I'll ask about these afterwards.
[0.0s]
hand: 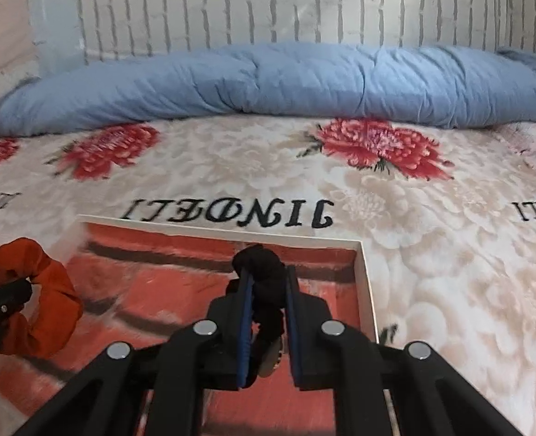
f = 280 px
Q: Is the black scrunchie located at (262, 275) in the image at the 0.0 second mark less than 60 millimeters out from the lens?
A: no
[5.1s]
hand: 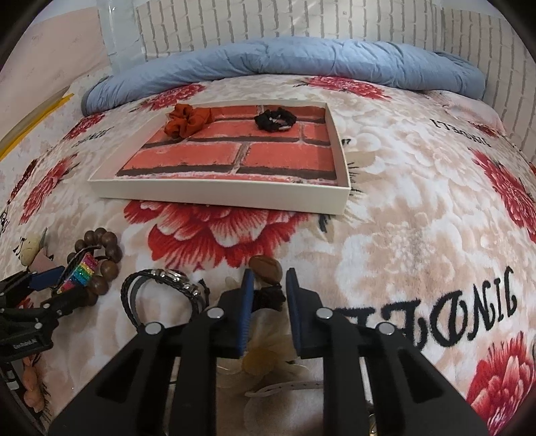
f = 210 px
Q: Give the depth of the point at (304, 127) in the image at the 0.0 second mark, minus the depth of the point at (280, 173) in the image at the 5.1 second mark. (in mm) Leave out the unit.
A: 347
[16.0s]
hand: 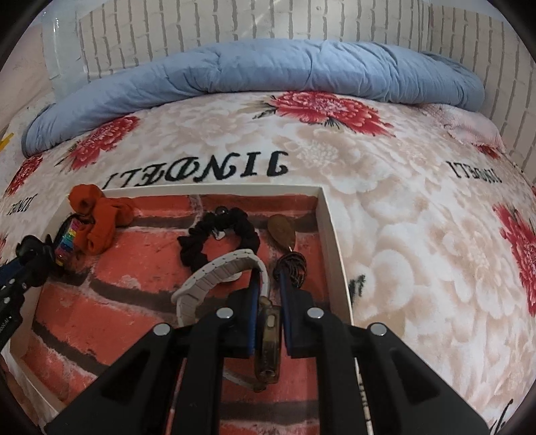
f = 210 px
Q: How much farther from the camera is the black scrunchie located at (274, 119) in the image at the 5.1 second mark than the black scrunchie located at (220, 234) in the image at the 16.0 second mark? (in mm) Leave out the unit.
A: 142
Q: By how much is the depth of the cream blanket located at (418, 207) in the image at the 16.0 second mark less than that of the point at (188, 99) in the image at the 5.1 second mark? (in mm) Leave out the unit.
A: 304
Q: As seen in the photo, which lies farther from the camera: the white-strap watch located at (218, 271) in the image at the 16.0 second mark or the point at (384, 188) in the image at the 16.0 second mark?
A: point at (384, 188) in the image at the 16.0 second mark
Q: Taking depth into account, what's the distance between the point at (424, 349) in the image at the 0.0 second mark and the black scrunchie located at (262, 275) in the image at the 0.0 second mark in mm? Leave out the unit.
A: 71
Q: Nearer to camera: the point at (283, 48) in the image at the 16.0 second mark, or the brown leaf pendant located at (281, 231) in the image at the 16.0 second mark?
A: brown leaf pendant located at (281, 231) in the image at the 16.0 second mark
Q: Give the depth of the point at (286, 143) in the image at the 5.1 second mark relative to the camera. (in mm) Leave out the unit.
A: 278
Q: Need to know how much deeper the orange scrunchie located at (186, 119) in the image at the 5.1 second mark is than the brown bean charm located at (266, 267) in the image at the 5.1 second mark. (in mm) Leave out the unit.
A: 154
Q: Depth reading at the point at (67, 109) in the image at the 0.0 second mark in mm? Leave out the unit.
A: 617
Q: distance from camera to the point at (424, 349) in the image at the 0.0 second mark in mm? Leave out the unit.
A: 63
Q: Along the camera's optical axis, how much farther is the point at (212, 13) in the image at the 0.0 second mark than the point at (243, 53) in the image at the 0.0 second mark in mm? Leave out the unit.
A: 173
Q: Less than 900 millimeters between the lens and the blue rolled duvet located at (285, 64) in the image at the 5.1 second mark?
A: yes
